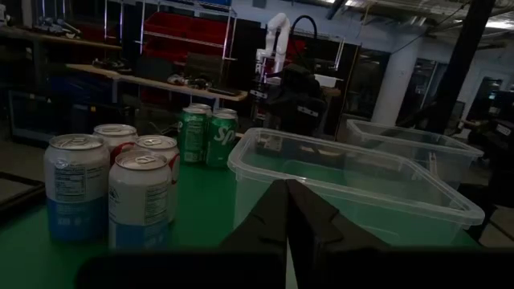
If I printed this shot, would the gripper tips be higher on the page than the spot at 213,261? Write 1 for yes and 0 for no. 1
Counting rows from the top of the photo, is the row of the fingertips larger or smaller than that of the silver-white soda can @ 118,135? larger
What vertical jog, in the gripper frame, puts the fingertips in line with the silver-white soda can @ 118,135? 5.2cm down
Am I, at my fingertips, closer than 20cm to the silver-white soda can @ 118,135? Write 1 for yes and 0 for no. 0
